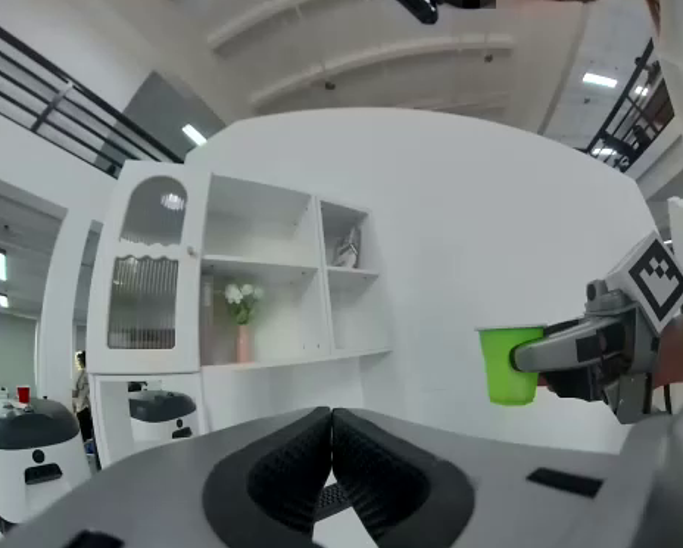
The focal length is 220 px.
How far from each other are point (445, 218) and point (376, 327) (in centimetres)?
62.1

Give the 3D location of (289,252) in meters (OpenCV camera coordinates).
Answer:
(-0.241, -0.102, 1.014)

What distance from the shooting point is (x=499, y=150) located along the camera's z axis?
3.603 ft

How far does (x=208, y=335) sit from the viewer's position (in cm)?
57.3

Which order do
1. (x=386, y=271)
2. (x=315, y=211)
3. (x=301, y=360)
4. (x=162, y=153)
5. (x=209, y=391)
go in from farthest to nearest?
(x=162, y=153), (x=209, y=391), (x=386, y=271), (x=315, y=211), (x=301, y=360)

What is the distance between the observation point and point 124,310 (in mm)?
420

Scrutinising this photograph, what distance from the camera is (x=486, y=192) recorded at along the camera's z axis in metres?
1.019

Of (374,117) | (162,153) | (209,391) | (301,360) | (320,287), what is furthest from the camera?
(162,153)

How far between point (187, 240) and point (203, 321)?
243 mm

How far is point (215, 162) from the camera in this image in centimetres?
192.3

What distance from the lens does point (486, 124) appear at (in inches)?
47.91

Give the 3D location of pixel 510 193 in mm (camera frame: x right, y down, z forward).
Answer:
(857, -425, 977)

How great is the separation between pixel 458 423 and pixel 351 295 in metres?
0.746

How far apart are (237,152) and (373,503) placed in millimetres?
2392

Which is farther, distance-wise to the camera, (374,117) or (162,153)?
(162,153)

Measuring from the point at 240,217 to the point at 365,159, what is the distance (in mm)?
856

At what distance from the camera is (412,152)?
1.256 metres

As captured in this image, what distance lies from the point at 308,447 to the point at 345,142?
1715 millimetres

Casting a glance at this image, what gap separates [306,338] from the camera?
832 millimetres

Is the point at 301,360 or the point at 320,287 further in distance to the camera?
the point at 320,287

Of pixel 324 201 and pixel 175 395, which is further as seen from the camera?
pixel 175 395

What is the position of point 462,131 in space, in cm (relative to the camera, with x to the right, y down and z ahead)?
(77.8, -92.3, 123.6)

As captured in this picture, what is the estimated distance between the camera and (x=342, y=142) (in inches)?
58.08
